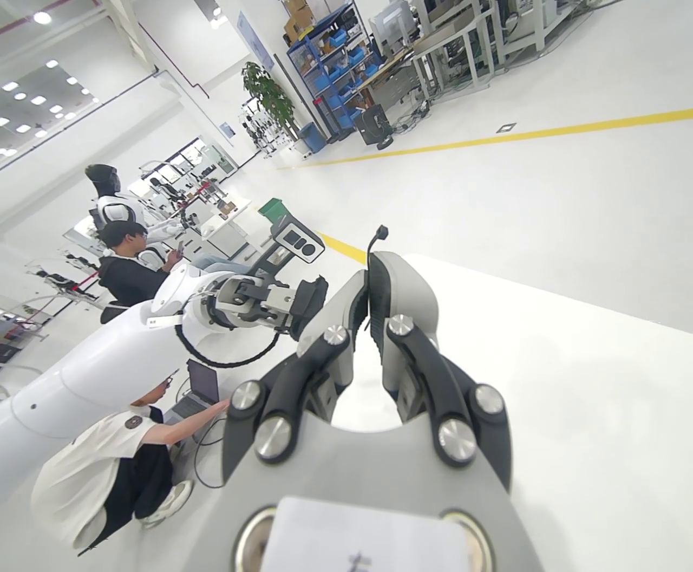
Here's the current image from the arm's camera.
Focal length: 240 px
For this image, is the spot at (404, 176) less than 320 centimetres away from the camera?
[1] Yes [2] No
1
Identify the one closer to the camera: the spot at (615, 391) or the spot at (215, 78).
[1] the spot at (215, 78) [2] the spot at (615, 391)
2
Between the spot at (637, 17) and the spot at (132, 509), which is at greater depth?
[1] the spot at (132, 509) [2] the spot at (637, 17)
2
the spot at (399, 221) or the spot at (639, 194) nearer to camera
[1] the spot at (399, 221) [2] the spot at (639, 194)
2
